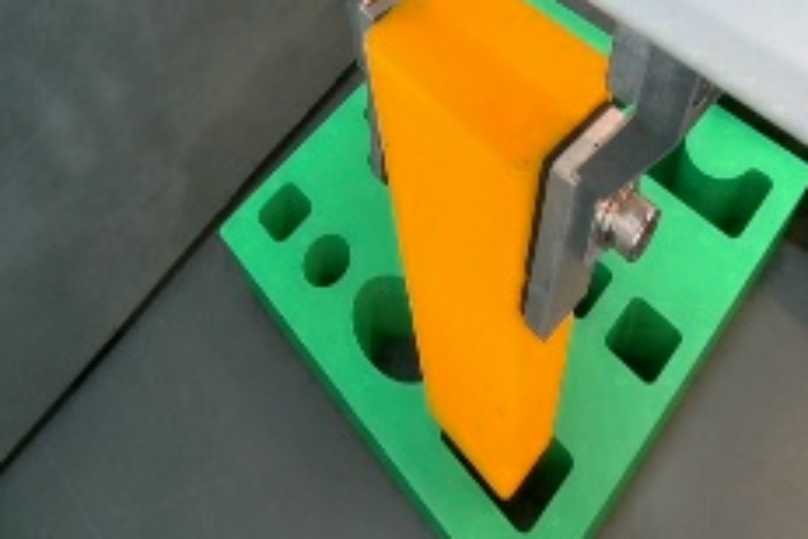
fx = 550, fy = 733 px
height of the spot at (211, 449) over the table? about 0.000 meters
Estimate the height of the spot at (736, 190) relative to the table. about 0.040 meters
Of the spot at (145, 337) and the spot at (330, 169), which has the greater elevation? the spot at (330, 169)
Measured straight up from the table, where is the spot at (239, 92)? about 0.034 meters
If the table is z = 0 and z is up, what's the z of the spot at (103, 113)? about 0.065 meters
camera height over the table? about 0.279 meters
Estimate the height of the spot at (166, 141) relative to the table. about 0.042 meters
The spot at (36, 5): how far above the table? about 0.106 meters
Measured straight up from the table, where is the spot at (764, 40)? about 0.233 meters
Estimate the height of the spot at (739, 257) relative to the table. about 0.048 meters
